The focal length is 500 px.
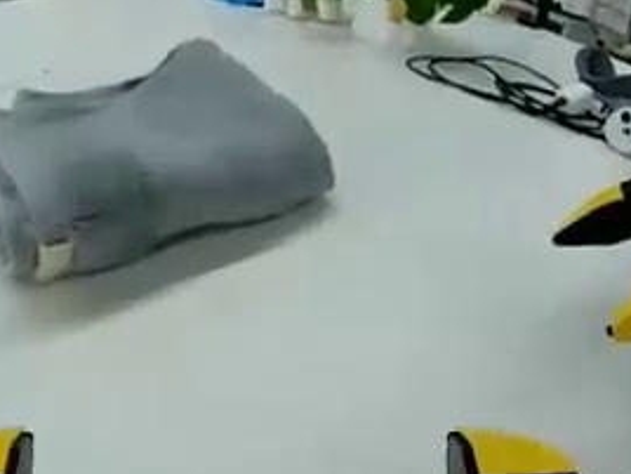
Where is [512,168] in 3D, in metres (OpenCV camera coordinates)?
(0.180, -0.059, 0.426)

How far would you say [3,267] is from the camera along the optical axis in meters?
0.220

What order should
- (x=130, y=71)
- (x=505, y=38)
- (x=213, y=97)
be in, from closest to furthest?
(x=213, y=97), (x=130, y=71), (x=505, y=38)

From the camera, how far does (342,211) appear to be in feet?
1.053

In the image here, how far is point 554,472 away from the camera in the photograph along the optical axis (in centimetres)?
8.8

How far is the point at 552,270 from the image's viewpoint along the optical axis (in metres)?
0.304

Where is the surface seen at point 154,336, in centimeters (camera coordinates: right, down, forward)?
(-7.0, 4.4, 20.9)

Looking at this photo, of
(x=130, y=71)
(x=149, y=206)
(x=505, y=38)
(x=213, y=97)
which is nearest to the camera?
(x=149, y=206)

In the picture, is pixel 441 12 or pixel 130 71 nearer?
pixel 130 71

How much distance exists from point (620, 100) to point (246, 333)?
71.6 centimetres

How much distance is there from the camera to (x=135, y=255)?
237 mm

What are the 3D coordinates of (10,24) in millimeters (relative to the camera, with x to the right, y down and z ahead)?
(-478, -335, 631)

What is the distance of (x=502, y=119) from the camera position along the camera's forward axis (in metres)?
0.545

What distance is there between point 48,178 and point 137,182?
42 mm

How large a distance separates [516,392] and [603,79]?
650 millimetres

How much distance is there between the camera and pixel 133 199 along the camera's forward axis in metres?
0.218

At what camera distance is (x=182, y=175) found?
23.7 centimetres

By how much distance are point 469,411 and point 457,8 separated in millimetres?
689

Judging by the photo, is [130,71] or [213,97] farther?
[130,71]

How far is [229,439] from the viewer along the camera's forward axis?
0.571 ft

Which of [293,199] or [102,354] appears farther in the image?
[293,199]

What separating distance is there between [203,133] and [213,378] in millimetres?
141

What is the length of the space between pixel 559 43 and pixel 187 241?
1446 mm
